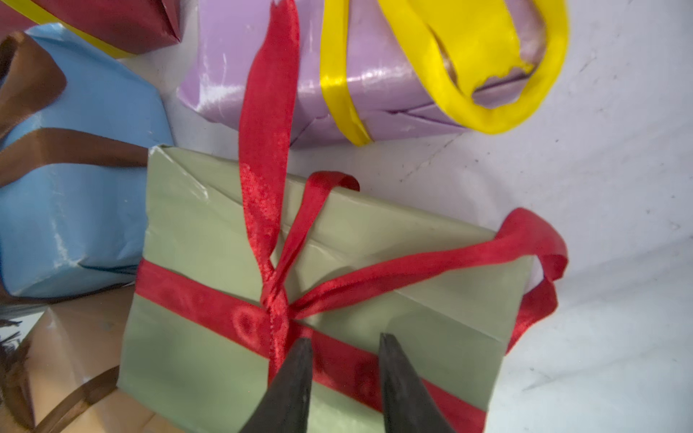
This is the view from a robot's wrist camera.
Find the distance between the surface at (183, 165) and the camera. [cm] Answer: Estimated at 11.7 cm.
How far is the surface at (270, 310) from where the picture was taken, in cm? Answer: It's 10.0 cm away.
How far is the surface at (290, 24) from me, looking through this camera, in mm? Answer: Close to 88 mm.
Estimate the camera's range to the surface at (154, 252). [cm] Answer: I'd estimate 12.4 cm.
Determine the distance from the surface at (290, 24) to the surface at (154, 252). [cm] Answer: ~11.8 cm
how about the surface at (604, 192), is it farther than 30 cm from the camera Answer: No.
